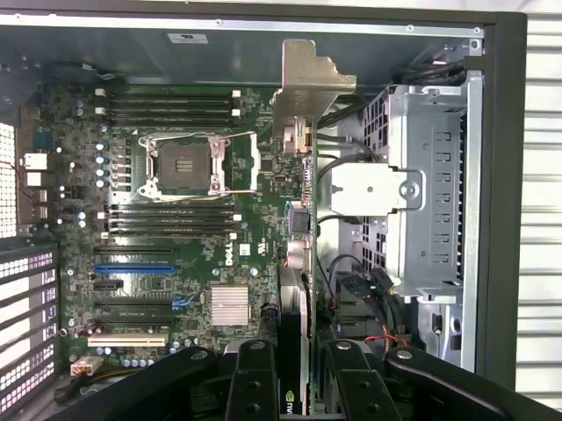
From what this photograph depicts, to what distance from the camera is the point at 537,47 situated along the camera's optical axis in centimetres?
38.8

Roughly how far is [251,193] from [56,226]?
0.732ft

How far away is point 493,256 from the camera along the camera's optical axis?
0.836ft

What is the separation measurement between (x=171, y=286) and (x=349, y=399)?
34.9 cm

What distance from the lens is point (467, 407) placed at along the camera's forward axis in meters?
0.081

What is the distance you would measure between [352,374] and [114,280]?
36.8 cm

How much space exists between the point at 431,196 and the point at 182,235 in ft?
0.867

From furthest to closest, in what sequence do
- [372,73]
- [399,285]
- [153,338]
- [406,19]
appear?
1. [153,338]
2. [372,73]
3. [399,285]
4. [406,19]

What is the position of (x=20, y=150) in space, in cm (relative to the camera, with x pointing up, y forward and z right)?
(6.7, 35.4, -26.9)

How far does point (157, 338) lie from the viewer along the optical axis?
0.382 metres

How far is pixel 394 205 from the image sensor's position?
0.319 meters

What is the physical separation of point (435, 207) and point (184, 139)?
272 mm

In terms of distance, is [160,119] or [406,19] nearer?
[406,19]

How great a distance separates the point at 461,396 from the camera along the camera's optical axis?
0.270 ft

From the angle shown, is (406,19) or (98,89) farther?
(98,89)

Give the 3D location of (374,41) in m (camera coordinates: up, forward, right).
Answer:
(0.134, 0.266, 0.073)

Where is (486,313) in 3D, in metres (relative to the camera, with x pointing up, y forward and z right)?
(-0.074, 0.255, 0.153)

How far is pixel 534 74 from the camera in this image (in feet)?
1.275

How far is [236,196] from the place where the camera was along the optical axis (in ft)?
1.290

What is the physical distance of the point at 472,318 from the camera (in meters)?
0.256

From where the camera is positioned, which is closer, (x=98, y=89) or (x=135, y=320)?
(x=98, y=89)

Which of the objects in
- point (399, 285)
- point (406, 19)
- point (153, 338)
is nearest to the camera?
point (406, 19)

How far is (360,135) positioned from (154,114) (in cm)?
23.9
